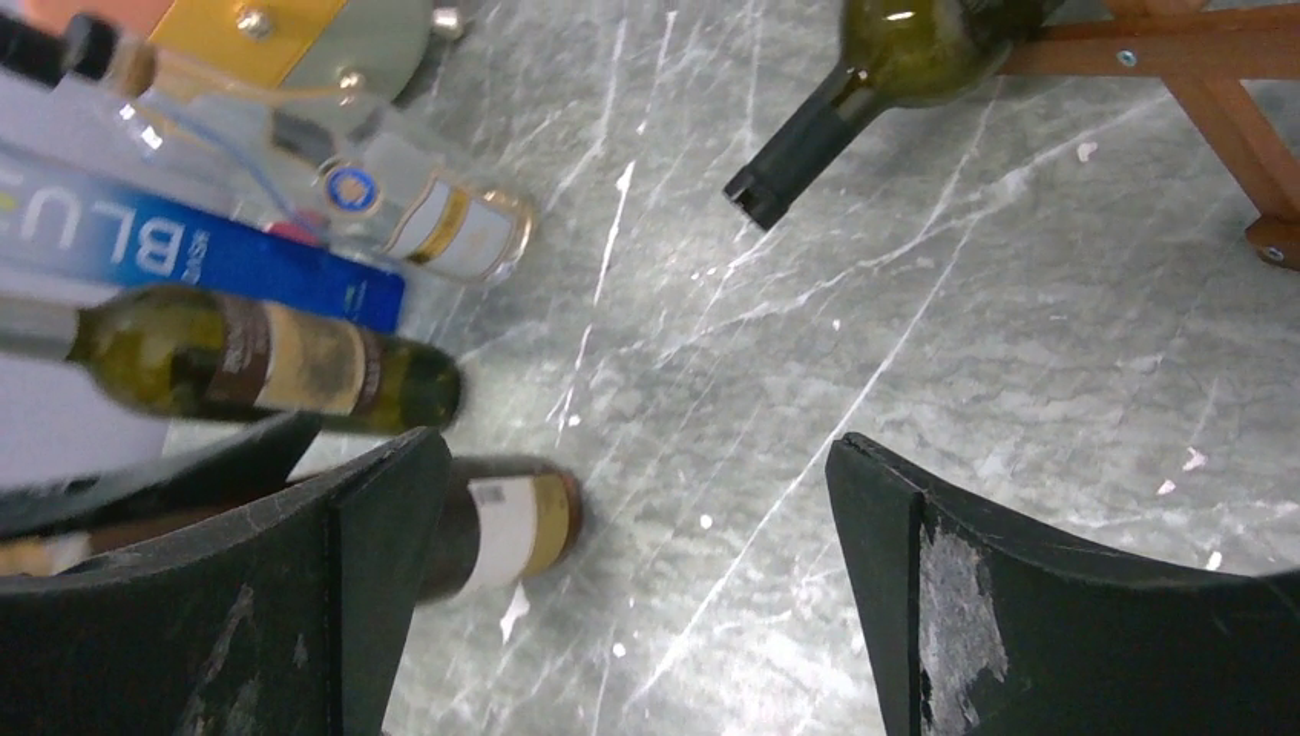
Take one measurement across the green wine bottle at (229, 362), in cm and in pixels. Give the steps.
Real size ≈ 6.6 cm
Opposite edges: (224, 419), (235, 297)
Apparent size = √((235 - 224)² + (419 - 297)²) = 122 px
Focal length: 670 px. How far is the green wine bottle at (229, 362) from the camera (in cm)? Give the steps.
Depth = focal length × real size / apparent size = 670 × 6.6 / 122 = 36.2 cm
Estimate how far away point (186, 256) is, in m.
0.400
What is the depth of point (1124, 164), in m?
0.303
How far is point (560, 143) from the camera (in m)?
0.480
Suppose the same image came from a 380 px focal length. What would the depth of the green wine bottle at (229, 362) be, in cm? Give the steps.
Depth = focal length × real size / apparent size = 380 × 6.6 / 122 = 20.6 cm
